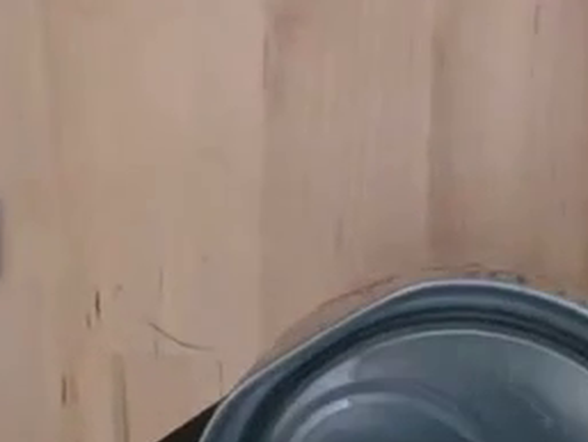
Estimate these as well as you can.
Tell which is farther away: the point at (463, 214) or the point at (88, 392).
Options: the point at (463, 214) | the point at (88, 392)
the point at (88, 392)
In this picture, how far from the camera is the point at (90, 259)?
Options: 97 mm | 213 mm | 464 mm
213 mm
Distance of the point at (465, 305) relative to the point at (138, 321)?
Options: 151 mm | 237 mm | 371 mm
151 mm
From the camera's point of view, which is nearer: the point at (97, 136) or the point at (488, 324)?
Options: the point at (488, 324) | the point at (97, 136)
the point at (488, 324)
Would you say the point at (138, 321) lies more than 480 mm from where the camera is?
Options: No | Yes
No
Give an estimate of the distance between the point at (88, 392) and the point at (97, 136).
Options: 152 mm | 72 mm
72 mm
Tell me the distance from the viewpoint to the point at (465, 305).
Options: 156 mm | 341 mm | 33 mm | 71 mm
71 mm
